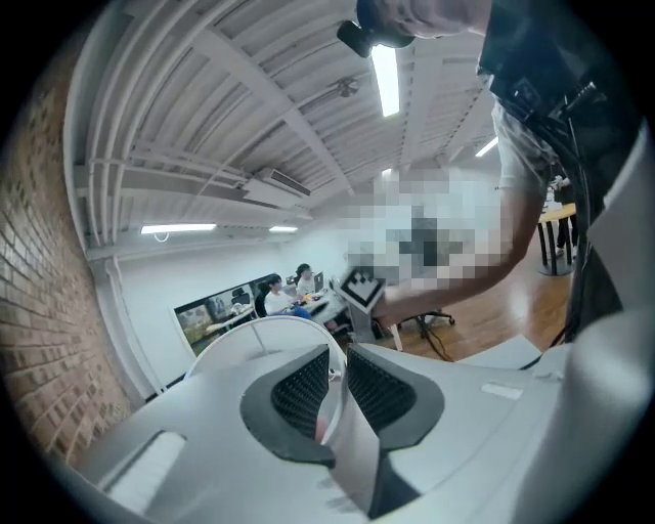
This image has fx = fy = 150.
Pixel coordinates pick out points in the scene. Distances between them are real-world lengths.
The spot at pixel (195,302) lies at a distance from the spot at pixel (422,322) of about 14.1 ft.
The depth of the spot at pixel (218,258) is 11.6 ft.
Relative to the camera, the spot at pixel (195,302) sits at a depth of 9.1 ft.
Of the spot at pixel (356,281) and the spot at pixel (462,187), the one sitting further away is the spot at pixel (462,187).
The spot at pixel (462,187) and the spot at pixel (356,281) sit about 18.2 ft from each other.
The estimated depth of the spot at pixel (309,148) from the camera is 7.4 ft.
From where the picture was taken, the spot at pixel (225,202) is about 7.4 ft away.
